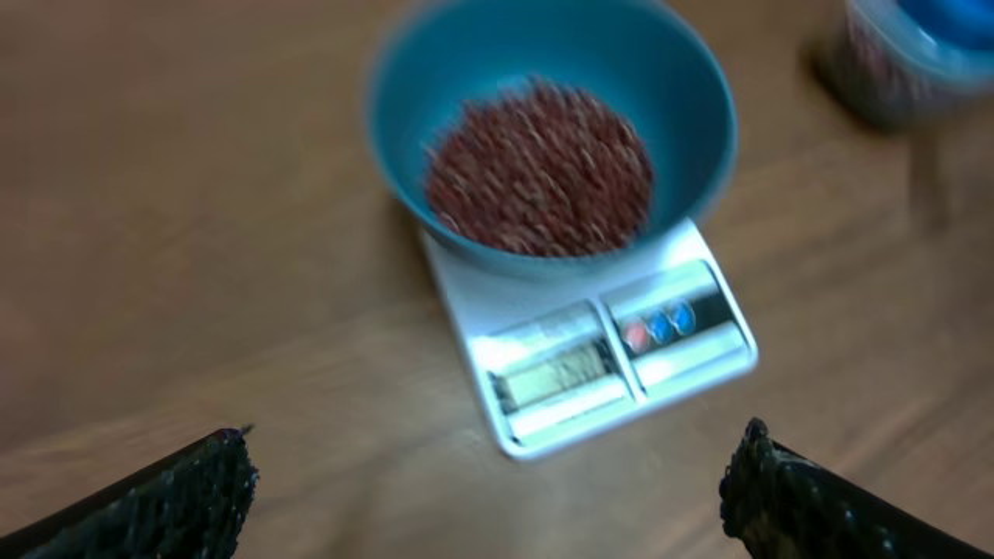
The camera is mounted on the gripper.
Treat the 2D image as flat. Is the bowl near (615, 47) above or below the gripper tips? above
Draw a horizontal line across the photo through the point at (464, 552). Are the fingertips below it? no
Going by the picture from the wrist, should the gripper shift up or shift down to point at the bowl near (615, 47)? up
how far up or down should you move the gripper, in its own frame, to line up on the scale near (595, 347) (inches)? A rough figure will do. down 3 inches
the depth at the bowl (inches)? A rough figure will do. 11 inches
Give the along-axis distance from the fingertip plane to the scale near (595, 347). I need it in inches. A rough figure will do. 6 inches
